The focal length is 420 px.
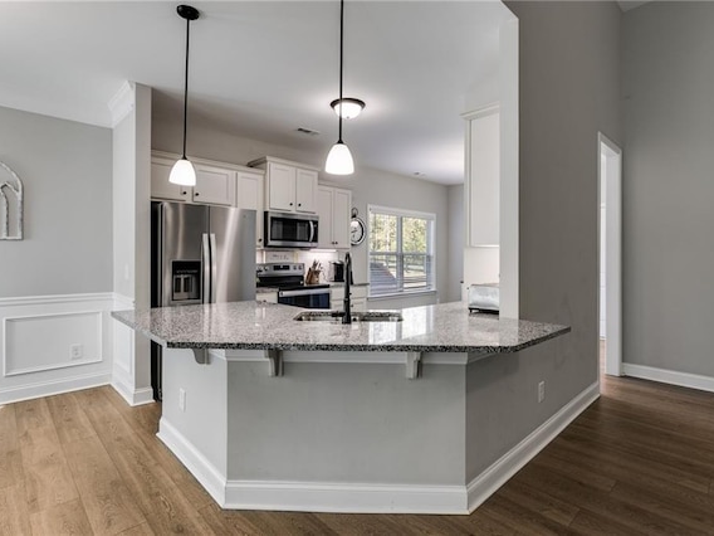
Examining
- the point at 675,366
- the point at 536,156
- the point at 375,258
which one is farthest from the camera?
the point at 375,258

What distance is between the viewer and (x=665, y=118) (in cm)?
384

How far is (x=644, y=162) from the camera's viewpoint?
396cm

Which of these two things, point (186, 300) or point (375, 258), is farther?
point (375, 258)

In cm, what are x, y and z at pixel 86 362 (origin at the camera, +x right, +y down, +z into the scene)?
(-253, 89, 390)

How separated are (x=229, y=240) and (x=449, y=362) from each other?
8.71 feet

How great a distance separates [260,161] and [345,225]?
1.52 m

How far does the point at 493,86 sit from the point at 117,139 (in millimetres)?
3356

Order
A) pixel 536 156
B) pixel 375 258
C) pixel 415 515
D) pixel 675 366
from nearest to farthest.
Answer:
pixel 415 515 → pixel 536 156 → pixel 675 366 → pixel 375 258

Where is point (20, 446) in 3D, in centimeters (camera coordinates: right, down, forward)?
(-215, 114, 267)

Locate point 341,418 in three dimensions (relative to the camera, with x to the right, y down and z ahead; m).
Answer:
(-0.07, 0.70, 1.95)

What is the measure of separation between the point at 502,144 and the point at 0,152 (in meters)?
3.93

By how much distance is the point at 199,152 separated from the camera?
4.44m

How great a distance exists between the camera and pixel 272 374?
1931 millimetres

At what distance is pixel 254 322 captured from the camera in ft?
6.86

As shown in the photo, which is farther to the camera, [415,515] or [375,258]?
[375,258]

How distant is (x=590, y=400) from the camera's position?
3.32 m

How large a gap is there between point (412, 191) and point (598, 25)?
3988 mm

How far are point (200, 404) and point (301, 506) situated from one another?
74 centimetres

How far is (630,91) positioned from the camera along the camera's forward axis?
4.05m

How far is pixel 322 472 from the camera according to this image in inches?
76.8

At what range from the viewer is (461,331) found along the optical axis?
1.93 metres

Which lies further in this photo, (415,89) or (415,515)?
(415,89)
